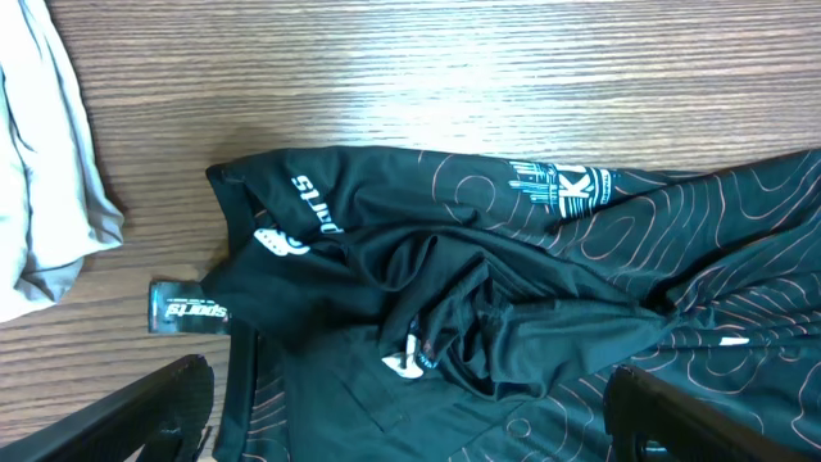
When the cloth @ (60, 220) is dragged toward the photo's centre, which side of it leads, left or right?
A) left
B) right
B) right
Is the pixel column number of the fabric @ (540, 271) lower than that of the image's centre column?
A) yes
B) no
B) no
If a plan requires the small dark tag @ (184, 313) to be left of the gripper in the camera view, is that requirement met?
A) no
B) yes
B) yes
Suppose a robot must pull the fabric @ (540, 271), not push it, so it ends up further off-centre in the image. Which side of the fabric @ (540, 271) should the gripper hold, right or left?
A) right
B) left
A) right
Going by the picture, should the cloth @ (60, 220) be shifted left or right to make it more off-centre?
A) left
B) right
A) left
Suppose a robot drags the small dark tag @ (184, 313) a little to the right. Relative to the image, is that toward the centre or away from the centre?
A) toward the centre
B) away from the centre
A) toward the centre
